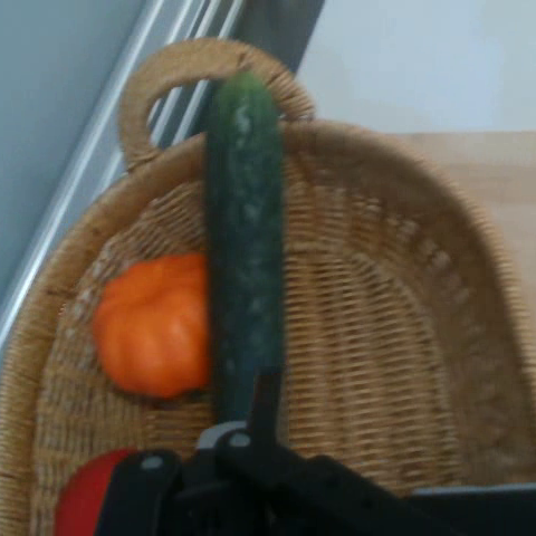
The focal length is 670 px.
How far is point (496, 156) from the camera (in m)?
0.37
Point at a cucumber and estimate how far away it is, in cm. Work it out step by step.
Pixel: (243, 139)
Edges: (207, 247), (282, 246)
Apparent size = √((282 - 207)² + (247 - 246)²) = 75 px
True size ≈ 3.5 cm
Distance from the camera = focal length × true size / apparent size = 670 × 3.5 / 75 = 31.3 cm
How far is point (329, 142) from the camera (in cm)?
34.1
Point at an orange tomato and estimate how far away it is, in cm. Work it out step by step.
Pixel: (149, 326)
Edges: (148, 261), (152, 395)
Apparent size = √((152 - 148)² + (395 - 261)²) = 134 px
True size ≈ 7.2 cm
Distance from the camera = focal length × true size / apparent size = 670 × 7.2 / 134 = 36.0 cm
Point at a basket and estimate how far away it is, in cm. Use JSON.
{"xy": [417, 380], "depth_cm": 33.9}
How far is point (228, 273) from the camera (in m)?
0.31
